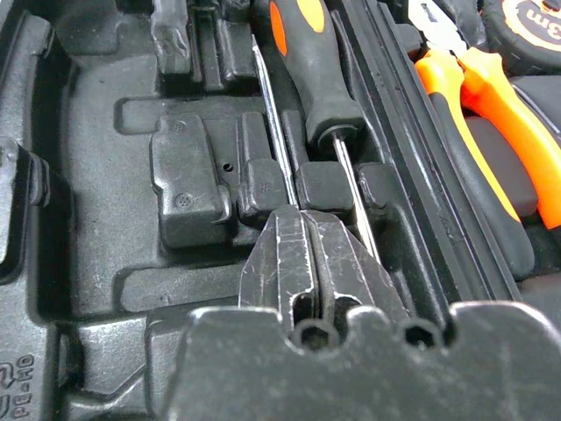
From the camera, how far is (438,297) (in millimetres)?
108

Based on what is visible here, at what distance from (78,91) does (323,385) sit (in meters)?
0.149

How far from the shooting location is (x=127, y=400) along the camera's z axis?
8.8 cm

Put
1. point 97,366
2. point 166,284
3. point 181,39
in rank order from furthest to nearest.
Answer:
1. point 181,39
2. point 166,284
3. point 97,366

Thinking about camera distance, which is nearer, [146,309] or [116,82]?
[146,309]

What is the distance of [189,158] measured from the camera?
0.115 m

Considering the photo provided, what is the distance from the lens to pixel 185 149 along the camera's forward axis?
11.7cm

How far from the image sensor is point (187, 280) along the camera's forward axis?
4.51 inches

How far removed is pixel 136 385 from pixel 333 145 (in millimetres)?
99

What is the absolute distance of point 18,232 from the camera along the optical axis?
96 mm

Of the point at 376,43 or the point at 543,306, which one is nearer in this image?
the point at 543,306

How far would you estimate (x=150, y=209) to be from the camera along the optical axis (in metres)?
0.123

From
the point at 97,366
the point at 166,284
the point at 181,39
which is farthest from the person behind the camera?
the point at 181,39

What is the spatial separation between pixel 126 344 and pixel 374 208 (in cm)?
8.8

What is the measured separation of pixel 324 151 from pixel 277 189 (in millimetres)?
29

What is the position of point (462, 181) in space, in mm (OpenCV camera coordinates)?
(66, -10, 123)

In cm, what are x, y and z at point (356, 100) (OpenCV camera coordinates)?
(3.1, -4.3, 13.8)

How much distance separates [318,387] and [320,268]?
31mm

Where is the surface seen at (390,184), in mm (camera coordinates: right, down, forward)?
(40, -9, 124)

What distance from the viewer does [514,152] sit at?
0.471 feet

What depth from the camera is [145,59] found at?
15.4cm

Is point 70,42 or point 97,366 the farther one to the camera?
point 70,42

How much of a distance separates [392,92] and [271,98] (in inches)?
1.88
